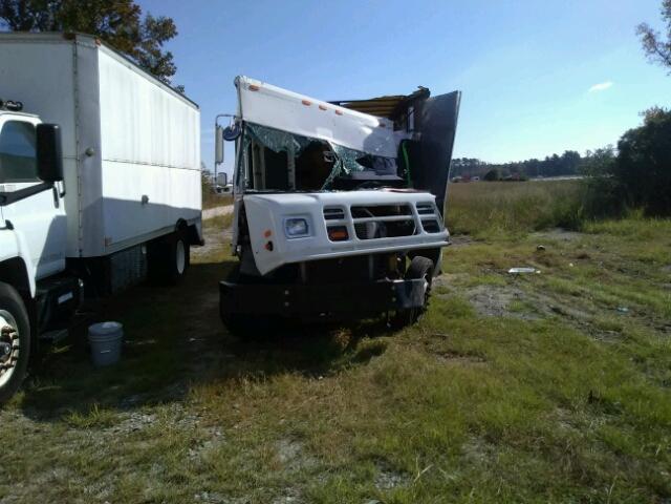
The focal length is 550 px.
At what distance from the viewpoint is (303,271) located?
5.00 m

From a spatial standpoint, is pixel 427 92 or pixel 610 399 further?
pixel 427 92

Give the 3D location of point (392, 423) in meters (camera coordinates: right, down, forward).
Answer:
(0.39, 1.16, 3.71)

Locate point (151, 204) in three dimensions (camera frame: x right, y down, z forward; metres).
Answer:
(-2.50, -0.65, 7.43)

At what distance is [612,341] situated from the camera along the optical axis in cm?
549

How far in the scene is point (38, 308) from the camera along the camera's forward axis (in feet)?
15.3

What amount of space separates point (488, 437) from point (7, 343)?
3480 mm

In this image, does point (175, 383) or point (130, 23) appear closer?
point (175, 383)

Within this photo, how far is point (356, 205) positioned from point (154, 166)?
3759mm

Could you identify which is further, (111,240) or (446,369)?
(111,240)

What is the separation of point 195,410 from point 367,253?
1.95 m

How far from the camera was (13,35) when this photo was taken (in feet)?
17.2

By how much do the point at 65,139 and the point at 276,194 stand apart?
2131mm

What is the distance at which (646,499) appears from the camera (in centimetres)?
285

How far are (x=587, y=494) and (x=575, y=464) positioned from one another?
0.27 meters

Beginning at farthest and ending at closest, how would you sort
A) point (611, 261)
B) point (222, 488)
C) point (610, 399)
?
1. point (611, 261)
2. point (610, 399)
3. point (222, 488)

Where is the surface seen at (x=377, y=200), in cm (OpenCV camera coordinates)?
(40, -49, 514)

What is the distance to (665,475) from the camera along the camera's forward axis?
3.04 metres

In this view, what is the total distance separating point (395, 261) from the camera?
17.9 feet

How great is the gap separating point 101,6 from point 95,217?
1727 cm

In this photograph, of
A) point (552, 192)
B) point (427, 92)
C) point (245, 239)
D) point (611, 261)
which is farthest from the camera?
point (552, 192)

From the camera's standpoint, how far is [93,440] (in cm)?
363

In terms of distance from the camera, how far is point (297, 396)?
4211mm
